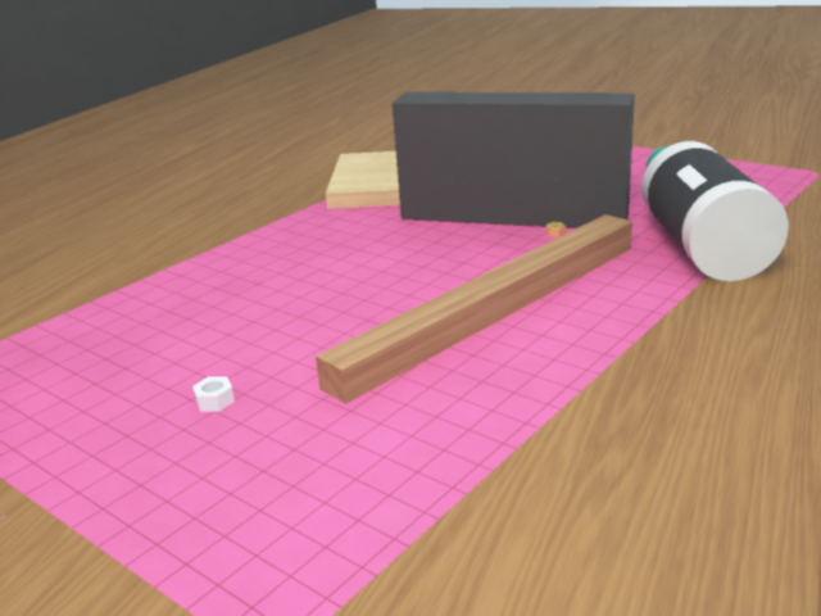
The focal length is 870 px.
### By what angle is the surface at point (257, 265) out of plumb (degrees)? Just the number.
90

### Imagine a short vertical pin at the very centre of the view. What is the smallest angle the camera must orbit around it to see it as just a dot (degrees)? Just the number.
63

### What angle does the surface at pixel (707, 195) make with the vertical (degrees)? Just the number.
54

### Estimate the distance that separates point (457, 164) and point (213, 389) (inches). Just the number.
12

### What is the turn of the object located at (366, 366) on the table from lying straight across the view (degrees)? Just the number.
43

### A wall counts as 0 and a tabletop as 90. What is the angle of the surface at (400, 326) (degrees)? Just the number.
90

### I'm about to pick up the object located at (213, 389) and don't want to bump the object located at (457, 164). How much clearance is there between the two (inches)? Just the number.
11

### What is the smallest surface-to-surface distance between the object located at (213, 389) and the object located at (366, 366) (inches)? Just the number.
2

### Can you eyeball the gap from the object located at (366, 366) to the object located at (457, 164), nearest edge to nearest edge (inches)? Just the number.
1

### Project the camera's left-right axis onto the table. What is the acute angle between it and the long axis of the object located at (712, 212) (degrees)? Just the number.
87

